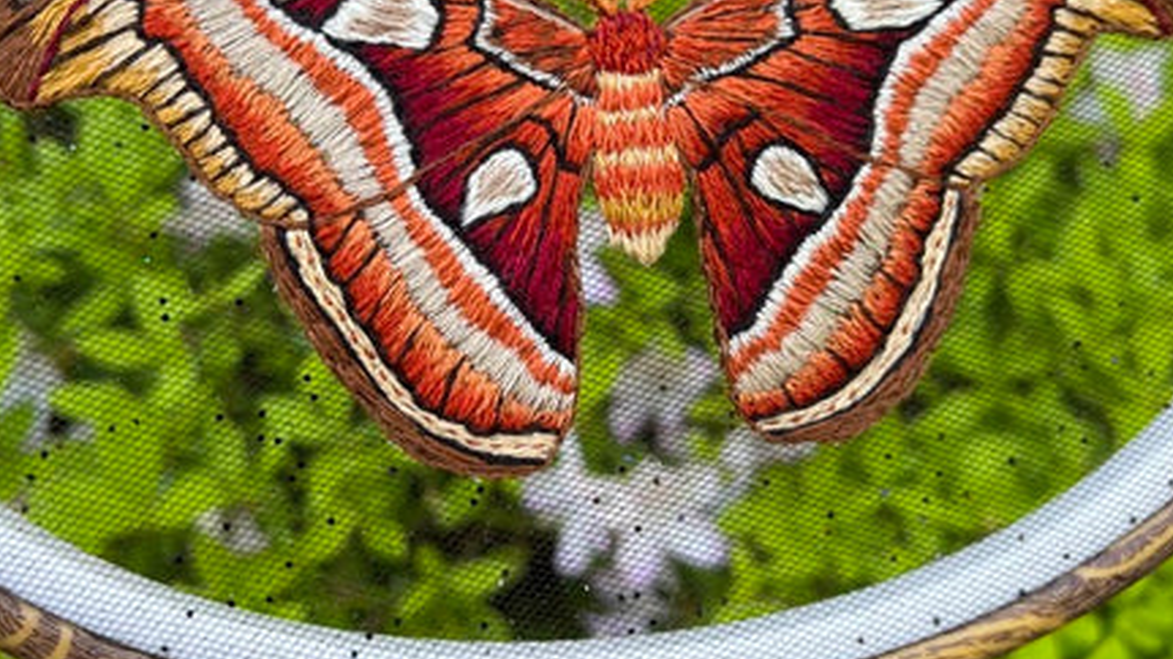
How far back from the lens is the white flower at (632, 518) (inches)?
28.7
distance camera the surface at (779, 532)
In inches, please.
29.0
Can you tell how far the surface at (1106, 102) is from the camera (inches)?
28.6
